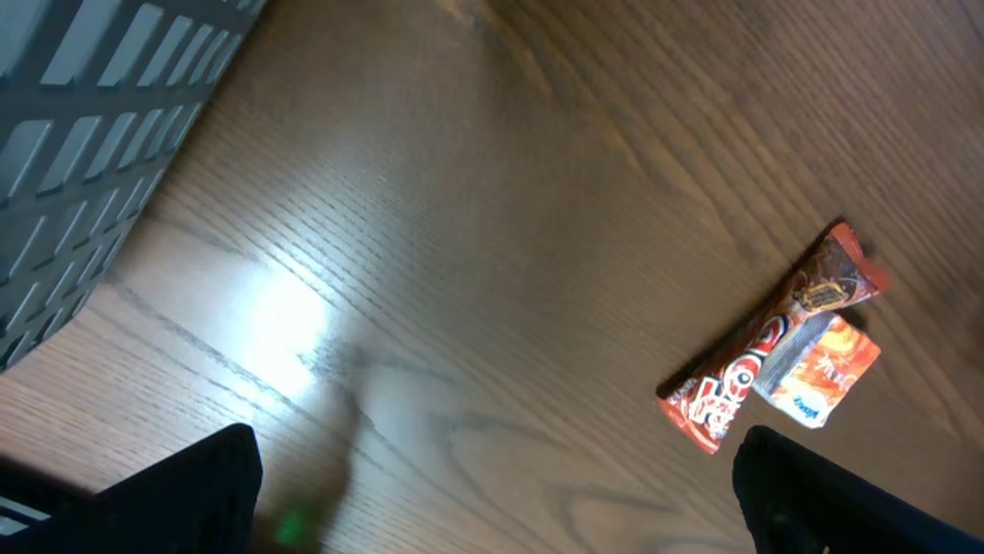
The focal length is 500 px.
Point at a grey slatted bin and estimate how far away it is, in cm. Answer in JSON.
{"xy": [114, 63], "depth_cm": 15.0}
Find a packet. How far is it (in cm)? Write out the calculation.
Location: (835, 277)
Opposite edges: (678, 426), (862, 251)
Apparent size = √((862 - 678)² + (426 - 251)²) = 254 px
Real size ≈ 17.1 cm
Distance from the camera = focal length × real size / apparent size = 500 × 17.1 / 254 = 33.7 cm
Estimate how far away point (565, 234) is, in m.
0.319
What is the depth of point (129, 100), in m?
0.174
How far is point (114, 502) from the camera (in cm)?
6.5
